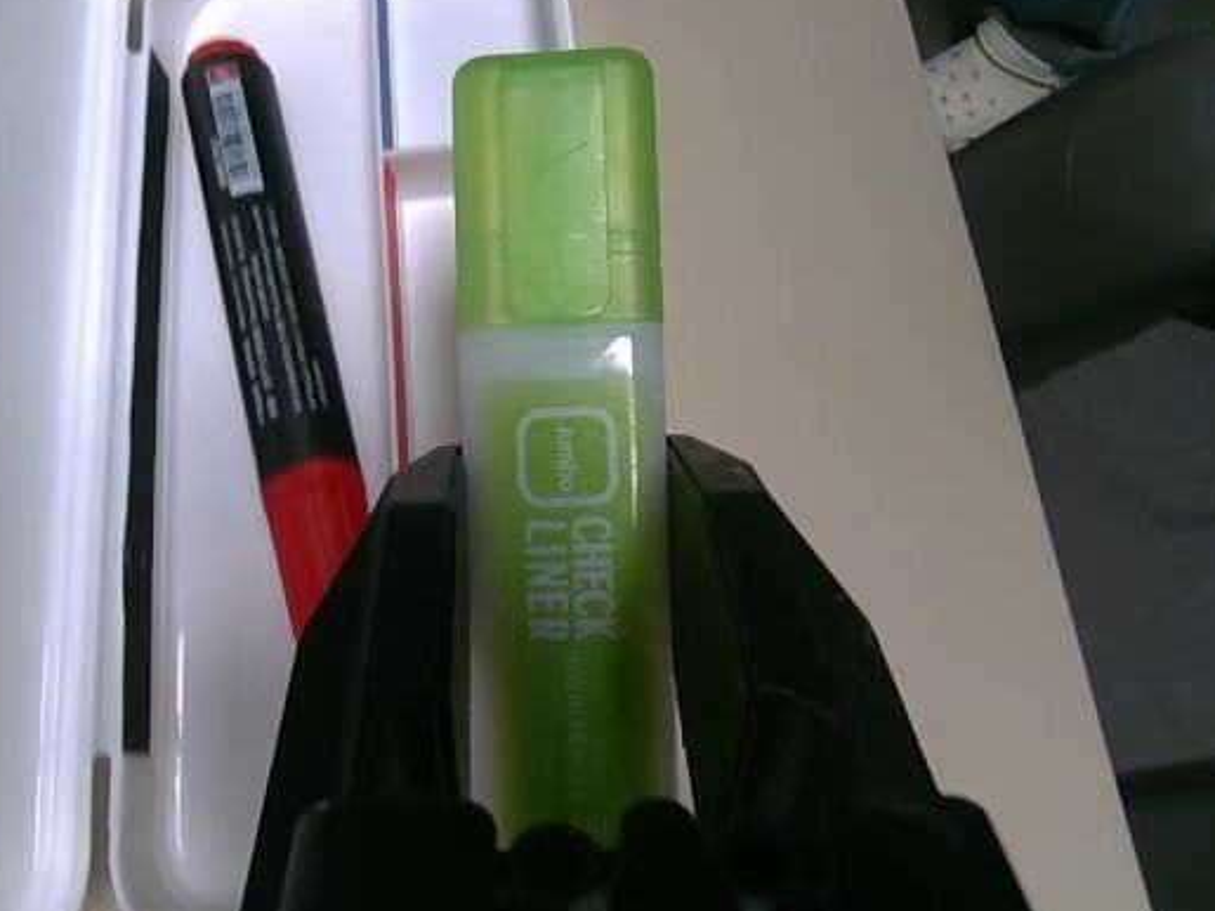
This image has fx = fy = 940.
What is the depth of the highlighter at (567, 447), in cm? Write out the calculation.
Actual size ~ 2.3 cm
Opposite edges: (465, 450), (663, 445)
Apparent size = sqrt((663 - 465)**2 + (450 - 445)**2) = 198 px
Depth = focal length * actual size / apparent size = 940 * 2.3 / 198 = 10.9 cm
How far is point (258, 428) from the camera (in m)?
0.16
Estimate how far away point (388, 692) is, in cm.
7.9
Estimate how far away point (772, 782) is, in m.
0.07
